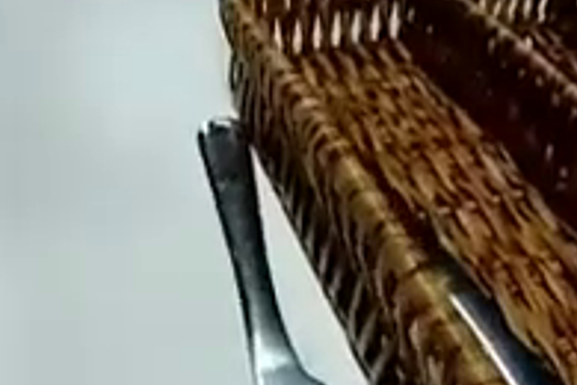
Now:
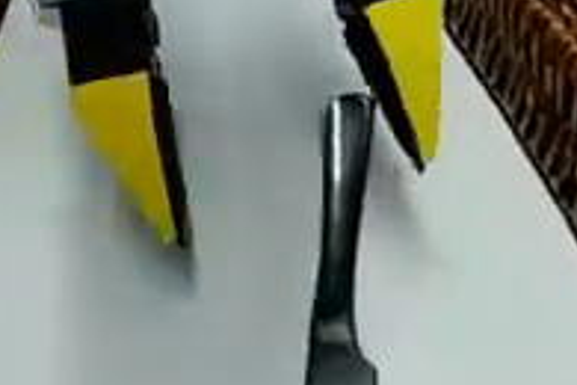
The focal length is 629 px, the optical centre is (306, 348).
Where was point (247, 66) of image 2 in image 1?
[16, 187]
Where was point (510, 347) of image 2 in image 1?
out of view
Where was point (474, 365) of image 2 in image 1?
out of view
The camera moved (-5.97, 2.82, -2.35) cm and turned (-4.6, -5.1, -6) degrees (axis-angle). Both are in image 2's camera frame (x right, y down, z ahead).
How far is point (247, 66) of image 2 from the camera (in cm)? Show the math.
Same point in image 1: (16, 187)
Lens distortion: too large to triangulate
Estimated depth ≈ 24.6 cm
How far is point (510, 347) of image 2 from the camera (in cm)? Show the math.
Same point in image 1: out of view, so can't triangulate
Estimated depth ≈ 17.2 cm
